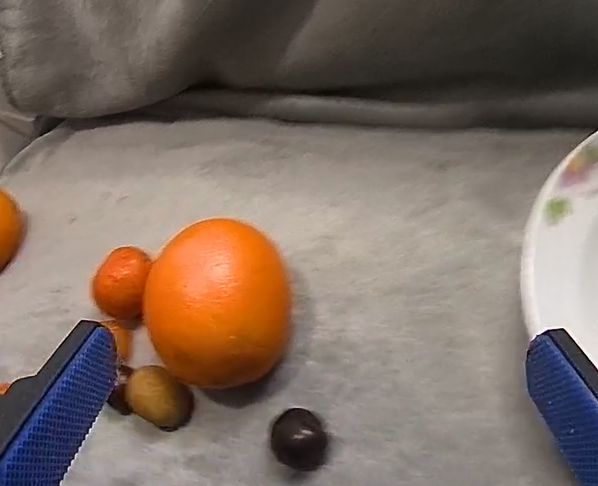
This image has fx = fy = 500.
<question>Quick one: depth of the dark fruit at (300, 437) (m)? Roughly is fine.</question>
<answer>It's 0.18 metres away.</answer>
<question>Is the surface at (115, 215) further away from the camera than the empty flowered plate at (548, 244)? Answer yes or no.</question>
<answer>Yes.</answer>
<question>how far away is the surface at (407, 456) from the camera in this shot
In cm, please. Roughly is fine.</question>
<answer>The depth is 17 centimetres.</answer>
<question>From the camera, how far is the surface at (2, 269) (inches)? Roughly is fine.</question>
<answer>Its depth is about 13 inches.</answer>
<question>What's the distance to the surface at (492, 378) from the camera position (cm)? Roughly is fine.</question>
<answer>Close to 18 centimetres.</answer>
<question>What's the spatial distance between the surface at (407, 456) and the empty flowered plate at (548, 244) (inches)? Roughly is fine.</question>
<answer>4 inches or so.</answer>
